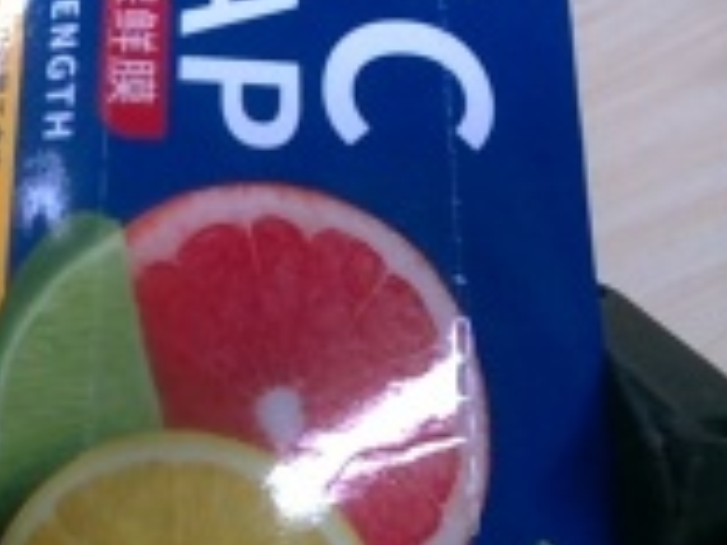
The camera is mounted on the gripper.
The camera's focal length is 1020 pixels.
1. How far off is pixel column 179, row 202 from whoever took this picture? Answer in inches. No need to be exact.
3 in
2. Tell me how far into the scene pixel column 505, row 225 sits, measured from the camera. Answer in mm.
94 mm
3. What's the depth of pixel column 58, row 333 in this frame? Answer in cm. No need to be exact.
8 cm
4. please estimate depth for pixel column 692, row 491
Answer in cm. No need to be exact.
8 cm
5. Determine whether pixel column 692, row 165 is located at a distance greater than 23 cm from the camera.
yep
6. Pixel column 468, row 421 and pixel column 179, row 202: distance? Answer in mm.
30 mm
